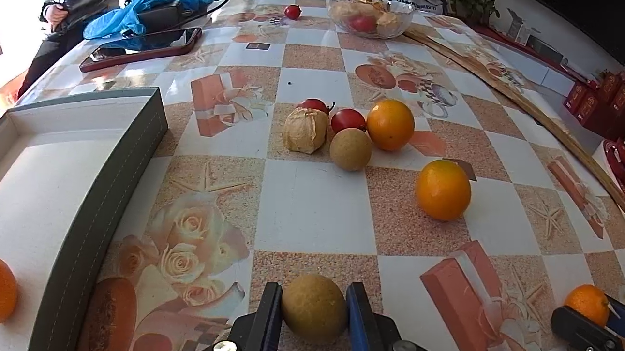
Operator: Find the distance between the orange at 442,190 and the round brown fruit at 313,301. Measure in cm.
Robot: 9 cm.
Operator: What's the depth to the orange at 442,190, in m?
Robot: 0.15 m.
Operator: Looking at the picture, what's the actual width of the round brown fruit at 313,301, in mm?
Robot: 27 mm.
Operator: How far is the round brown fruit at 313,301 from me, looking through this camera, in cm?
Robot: 10 cm.
